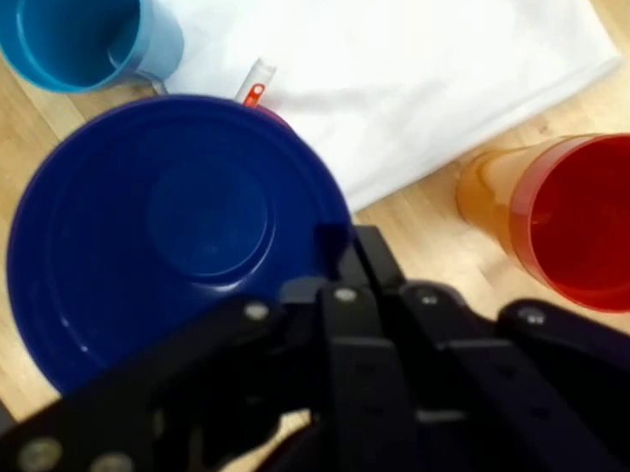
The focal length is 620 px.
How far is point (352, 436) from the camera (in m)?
0.080
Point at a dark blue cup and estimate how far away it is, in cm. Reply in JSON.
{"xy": [171, 236], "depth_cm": 21.3}
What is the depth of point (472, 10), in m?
0.466
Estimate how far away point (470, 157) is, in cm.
48.2
